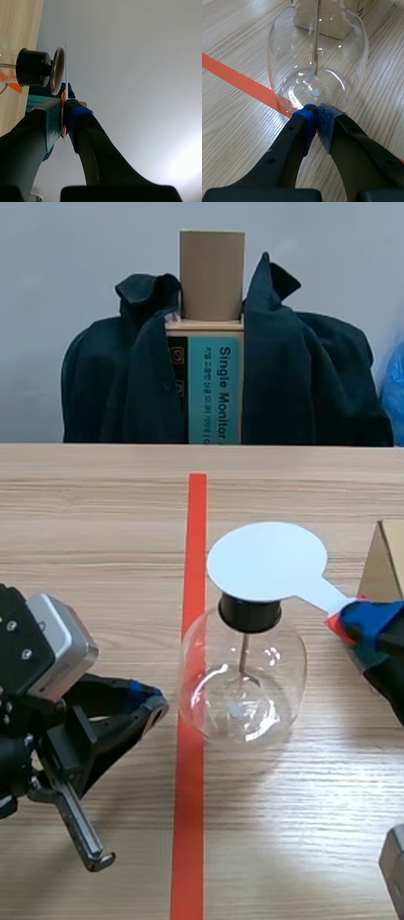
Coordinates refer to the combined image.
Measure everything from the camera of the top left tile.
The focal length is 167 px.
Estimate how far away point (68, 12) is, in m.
0.929
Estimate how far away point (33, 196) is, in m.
1.819
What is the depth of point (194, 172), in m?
1.484
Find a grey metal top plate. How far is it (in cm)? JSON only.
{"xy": [57, 70], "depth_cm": 15.6}
